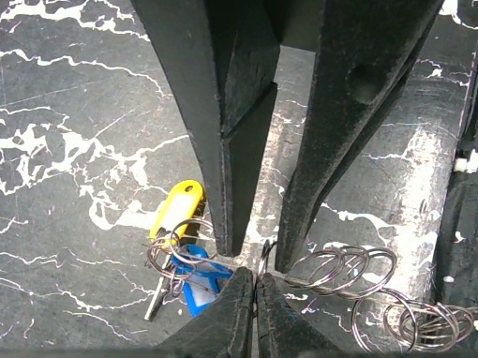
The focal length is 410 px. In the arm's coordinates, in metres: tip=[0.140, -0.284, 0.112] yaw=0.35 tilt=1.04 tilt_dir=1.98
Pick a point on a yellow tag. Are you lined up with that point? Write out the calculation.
Yellow tag: pixel (178, 208)
Spot straight below the gripper: (273, 283)
Gap right in the picture ≈ -0.057 m
Gap up in the picture ≈ 0.045 m
Picture right, in the arm's axes = (cos(yaw), sin(yaw)) = (cos(0.35), sin(0.35)) = (0.939, 0.343)
Picture up, in the arm's axes = (-sin(yaw), cos(yaw)) = (-0.343, 0.939)
Move = gap right × picture right + gap up × picture up = -0.057 × (0.939, 0.343) + 0.045 × (-0.343, 0.939) = (-0.069, 0.023) m
Goal = tip + move = (0.140, -0.284) + (-0.069, 0.023) = (0.071, -0.261) m
Distance to move = √((-0.069)² + 0.023²) = 0.073 m
Lined up (within 0.02 m)? 0.073 ≥ 0.02, so no
